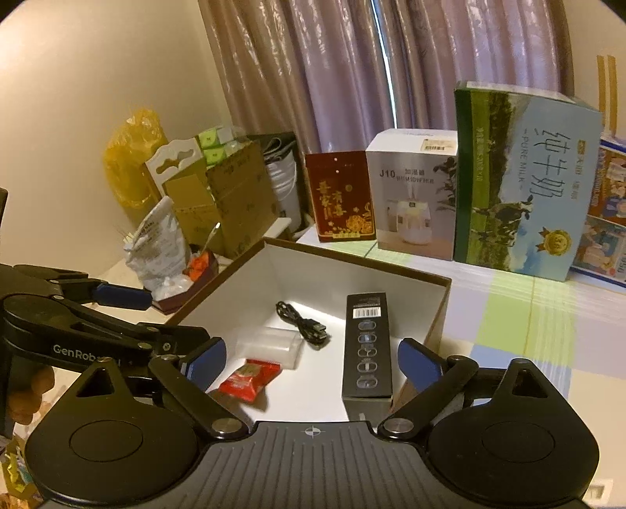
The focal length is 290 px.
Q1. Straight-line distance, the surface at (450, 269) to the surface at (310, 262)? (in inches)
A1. 9.1

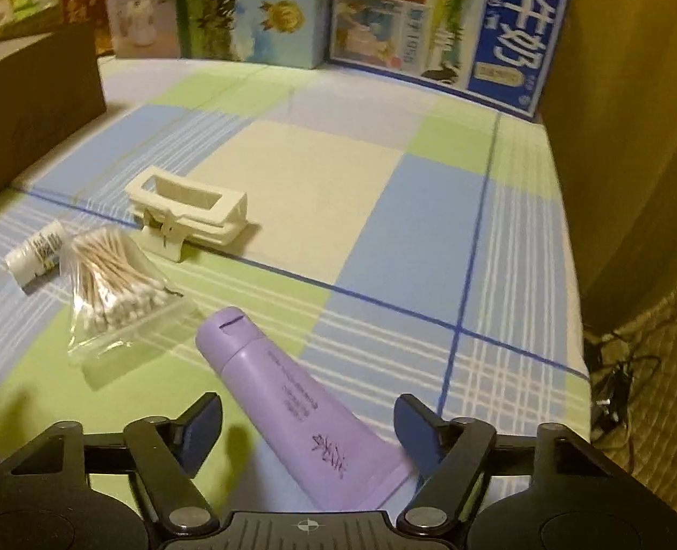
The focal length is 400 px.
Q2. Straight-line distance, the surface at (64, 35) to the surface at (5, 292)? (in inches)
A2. 10.5

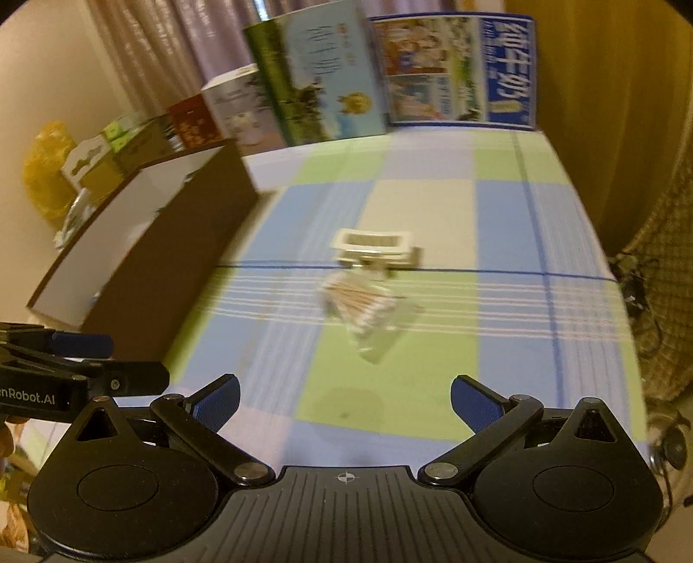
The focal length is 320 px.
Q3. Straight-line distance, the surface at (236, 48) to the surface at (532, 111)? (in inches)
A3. 56.9

